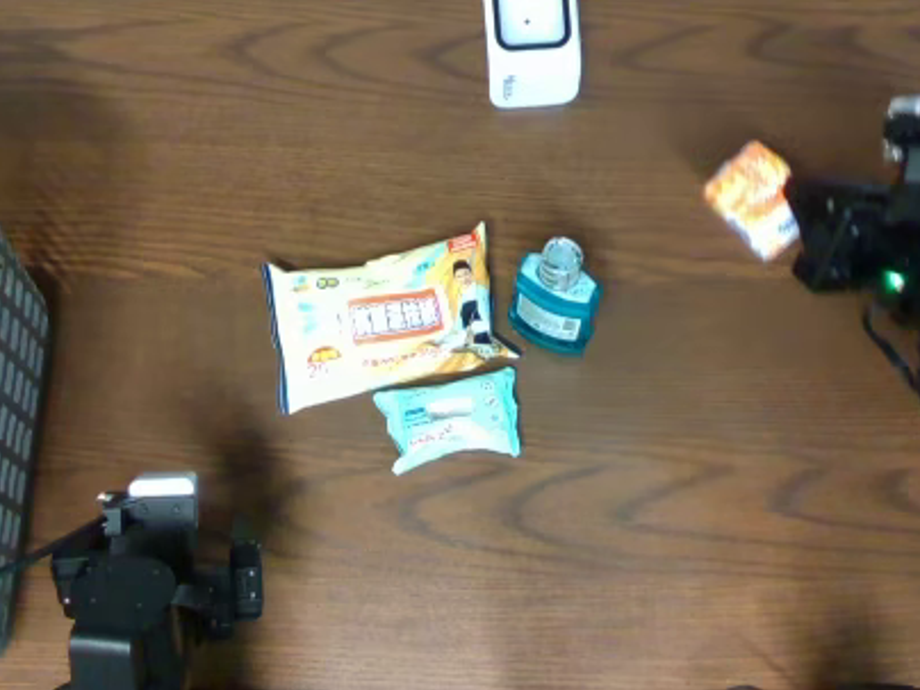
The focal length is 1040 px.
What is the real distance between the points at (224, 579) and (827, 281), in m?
0.453
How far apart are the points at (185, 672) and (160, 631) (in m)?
0.082
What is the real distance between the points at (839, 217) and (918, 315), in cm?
7.8
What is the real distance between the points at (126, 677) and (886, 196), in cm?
55.5
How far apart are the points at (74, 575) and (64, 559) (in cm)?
1.6
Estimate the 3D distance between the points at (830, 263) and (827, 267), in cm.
0.3
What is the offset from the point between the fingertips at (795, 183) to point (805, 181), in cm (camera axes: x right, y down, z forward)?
0.1, 0.1, -1.7
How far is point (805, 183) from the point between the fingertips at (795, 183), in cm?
1.7
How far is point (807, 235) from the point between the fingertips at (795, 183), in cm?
5.0
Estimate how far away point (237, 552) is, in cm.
73.5
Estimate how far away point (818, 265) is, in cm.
67.9
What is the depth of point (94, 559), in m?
0.704
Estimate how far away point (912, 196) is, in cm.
69.1
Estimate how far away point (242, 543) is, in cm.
73.5
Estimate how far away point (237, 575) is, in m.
0.737
